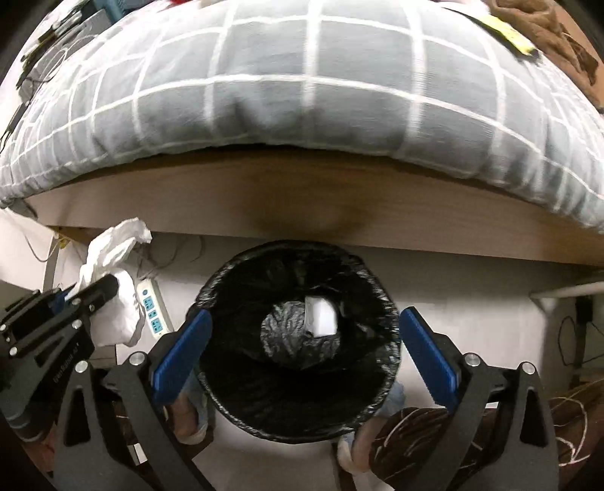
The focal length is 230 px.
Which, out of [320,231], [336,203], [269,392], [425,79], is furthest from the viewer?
[269,392]

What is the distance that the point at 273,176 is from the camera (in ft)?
0.56

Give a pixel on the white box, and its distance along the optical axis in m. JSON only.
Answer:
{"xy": [321, 317], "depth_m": 0.417}

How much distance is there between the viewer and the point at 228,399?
264mm

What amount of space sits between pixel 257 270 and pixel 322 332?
18.8 cm

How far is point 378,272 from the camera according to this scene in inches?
21.49

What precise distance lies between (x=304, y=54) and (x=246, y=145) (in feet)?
0.29

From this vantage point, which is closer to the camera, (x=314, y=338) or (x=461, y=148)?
(x=461, y=148)

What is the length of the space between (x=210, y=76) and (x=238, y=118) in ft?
0.09

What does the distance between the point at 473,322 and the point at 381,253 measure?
0.34m

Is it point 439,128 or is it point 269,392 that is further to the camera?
point 269,392

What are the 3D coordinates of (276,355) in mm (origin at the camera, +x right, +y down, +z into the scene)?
(-64, 225, 443)

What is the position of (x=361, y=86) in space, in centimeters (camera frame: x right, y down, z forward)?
(2.3, -6.9, 8.1)

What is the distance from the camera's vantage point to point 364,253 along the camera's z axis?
0.56 meters

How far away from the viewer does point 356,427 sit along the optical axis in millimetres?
229

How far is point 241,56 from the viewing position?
0.08 metres

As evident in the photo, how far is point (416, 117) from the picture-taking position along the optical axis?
3.39 inches

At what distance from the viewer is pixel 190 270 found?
561mm

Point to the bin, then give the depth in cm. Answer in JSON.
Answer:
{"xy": [298, 423], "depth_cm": 25.9}
